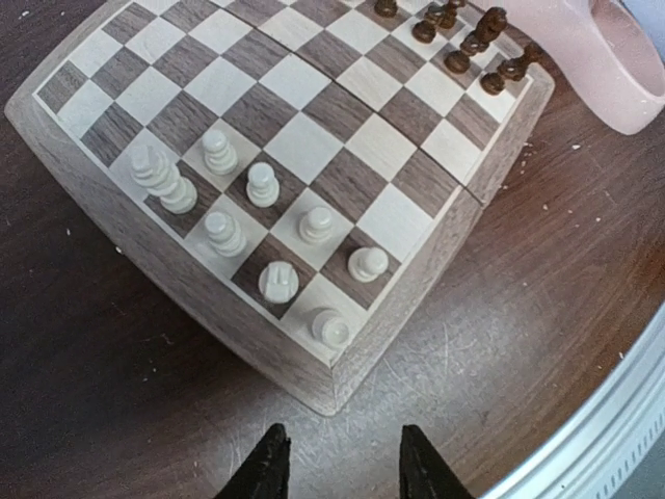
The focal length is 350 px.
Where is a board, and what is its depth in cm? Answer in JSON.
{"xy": [322, 88], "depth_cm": 17.8}
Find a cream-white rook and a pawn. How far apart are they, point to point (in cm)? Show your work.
Cream-white rook: pixel (156, 174), depth ≈ 11.5 cm
Pawn: pixel (368, 262), depth ≈ 15.8 cm
Offset across the image ≈ 8.7 cm
Depth offset = 15.8 - 11.5 = 4.3 cm
Total distance = sqrt(offset across the image^2 + depth offset^2) = sqrt(8.7^2 + 4.3^2) = 9.7 cm
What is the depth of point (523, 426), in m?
0.205
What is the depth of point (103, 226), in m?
0.151
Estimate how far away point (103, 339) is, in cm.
16.7
